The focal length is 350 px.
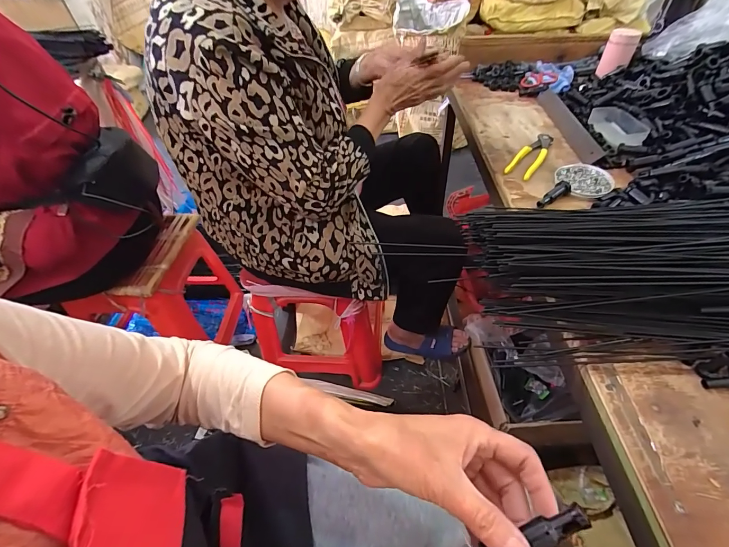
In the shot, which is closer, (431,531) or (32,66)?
(431,531)

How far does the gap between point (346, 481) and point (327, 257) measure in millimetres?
419

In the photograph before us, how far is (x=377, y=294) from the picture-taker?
2.493ft

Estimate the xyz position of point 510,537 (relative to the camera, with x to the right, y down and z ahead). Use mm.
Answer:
(87, 156, 209)

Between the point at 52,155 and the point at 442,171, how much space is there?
0.93 m

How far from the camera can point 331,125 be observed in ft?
2.07

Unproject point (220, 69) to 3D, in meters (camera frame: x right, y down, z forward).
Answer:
(-0.194, -0.275, 0.476)

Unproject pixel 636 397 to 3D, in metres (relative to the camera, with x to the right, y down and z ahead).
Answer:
(0.275, 0.125, 0.354)

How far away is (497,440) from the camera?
0.25 metres

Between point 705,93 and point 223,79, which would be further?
point 705,93

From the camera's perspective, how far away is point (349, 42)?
199.3cm

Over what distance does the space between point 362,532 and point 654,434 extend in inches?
11.57

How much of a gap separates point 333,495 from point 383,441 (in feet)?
0.63

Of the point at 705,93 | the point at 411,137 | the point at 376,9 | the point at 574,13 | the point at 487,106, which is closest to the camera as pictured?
the point at 705,93

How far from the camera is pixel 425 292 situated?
3.165 feet

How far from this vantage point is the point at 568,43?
914 millimetres

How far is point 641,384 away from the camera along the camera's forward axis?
0.36 meters

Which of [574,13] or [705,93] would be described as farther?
[574,13]

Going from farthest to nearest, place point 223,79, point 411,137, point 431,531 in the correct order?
point 411,137, point 223,79, point 431,531

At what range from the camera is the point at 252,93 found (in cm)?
50.2

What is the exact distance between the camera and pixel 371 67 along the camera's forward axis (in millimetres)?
675

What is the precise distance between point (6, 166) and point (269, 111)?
1.581ft

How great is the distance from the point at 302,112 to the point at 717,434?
649 mm
